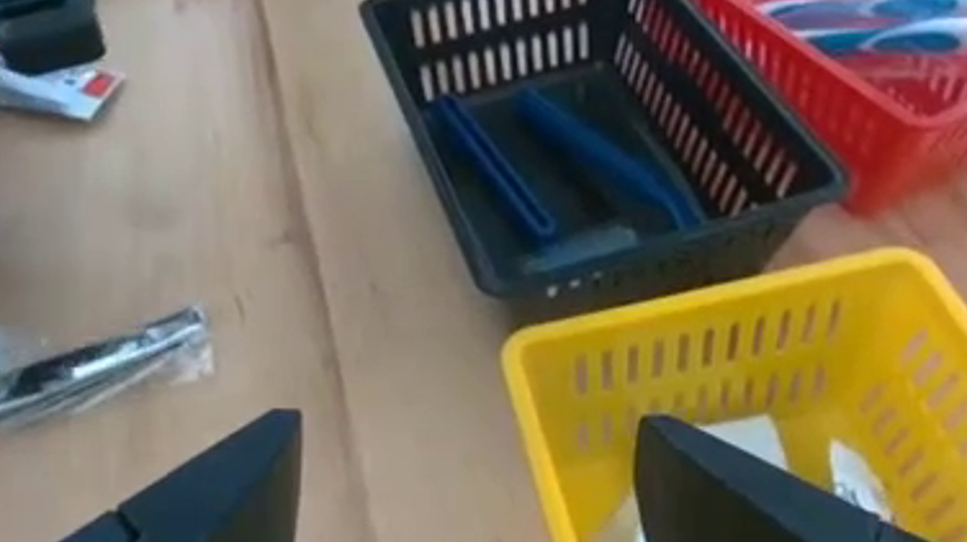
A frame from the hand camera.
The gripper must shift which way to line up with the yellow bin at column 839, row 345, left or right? right
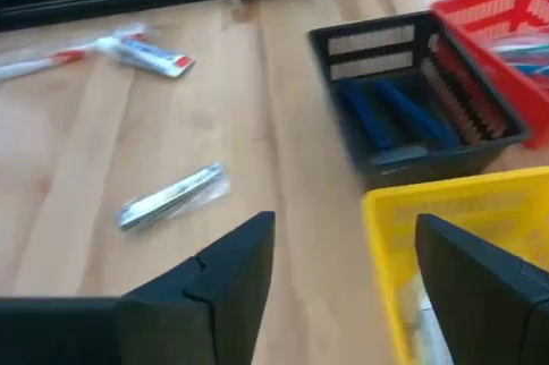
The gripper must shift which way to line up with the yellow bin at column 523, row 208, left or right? right
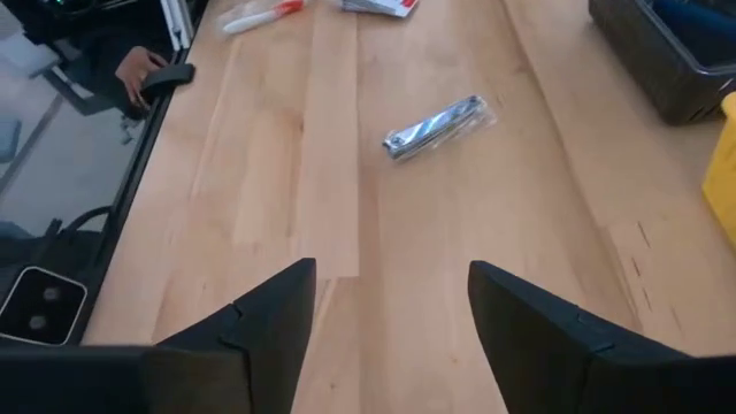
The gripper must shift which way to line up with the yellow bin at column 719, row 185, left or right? right
